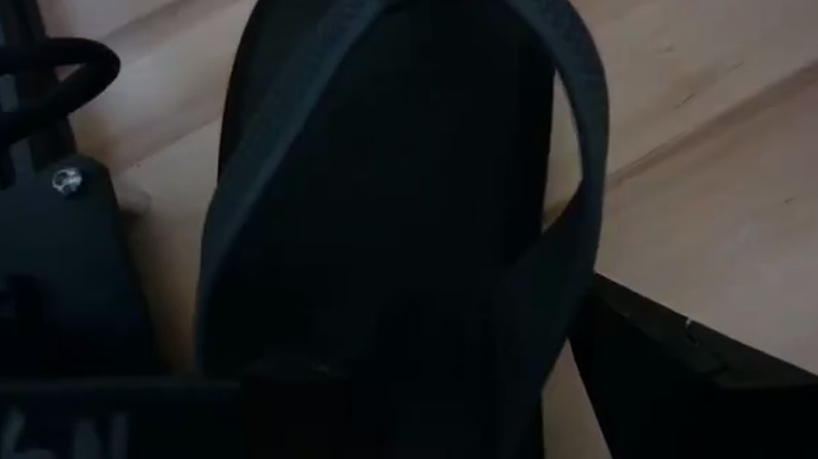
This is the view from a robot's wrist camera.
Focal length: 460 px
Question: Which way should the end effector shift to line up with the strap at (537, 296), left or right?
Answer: right

